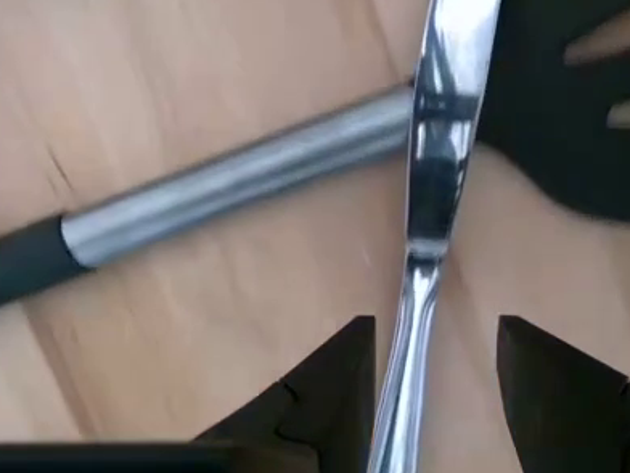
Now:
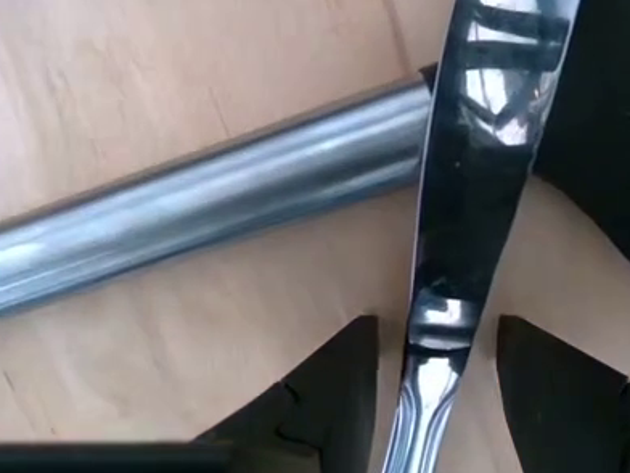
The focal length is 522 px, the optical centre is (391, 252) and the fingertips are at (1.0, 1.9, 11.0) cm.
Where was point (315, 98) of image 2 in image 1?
[341, 100]
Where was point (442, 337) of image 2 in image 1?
[428, 247]
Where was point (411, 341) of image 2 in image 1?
[408, 252]
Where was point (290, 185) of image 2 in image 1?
[331, 151]
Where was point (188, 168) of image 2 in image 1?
[267, 143]
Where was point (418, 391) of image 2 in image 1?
[413, 287]
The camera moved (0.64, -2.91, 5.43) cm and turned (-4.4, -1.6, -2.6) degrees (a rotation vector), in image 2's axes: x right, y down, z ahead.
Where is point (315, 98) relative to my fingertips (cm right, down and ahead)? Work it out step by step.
Match in image 1: (341, 100)
Lens distortion: small
Without the rotation = (341, 100) rotated by (4.4, 1.6, 2.6) degrees = (363, 54)
Parallax in x = 363 - 315 = 48 px
Pixels from centre = 363 - 391 = -28 px
Depth = (focal length * move right - pixels from centre * move ahead) / parallax = (522 * 0.64 - (-28) * 5.43) / 48 = (334.08 - (-152.04)) / 48 = 486.12 / 48 = 10.1 cm
Right of the camera = (x - centre x) * depth / focal length = (315 - 391) * 10.1 / 522 = -1.5 cm
Down from the camera = (y - centre y) * depth / focal length = (98 - 252) * 10.1 / 522 = -3.0 cm
From the fingertips = (right, down, depth) - fingertips = (-1.5, -3.0, 10.1) - (1.0, 1.9, 11.0) = (-2.5, -4.9, -0.9) cm
Would the fingertips close on that exact spot? no
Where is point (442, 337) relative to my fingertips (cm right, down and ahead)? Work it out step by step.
Match in image 1: (428, 247)
Lens distortion: small
Without the rotation = (428, 247) rotated by (4.4, 1.6, 2.6) degrees = (444, 209)
Parallax in y = 209 - 337 = -128 px
Pixels from centre = 209 - 252 = -43 px
Depth = (focal length * move down - pixels from centre * move ahead) / parallax = (522 * (-2.91) - (-43) * 5.43) / (-128) = (-1519.02 - (-233.49)) / (-128) = -1285.53 / (-128) = 10.0 cm
Right of the camera = (x - centre x) * depth / focal length = (442 - 391) * 10.0 / 522 = 1.0 cm
Down from the camera = (y - centre y) * depth / focal length = (337 - 252) * 10.0 / 522 = 1.6 cm
From the fingertips = (right, down, depth) - fingertips = (1.0, 1.6, 10.0) - (1.0, 1.9, 11.0) = (0.0, -0.3, -1.0) cm
Would the fingertips close on that exact spot? yes
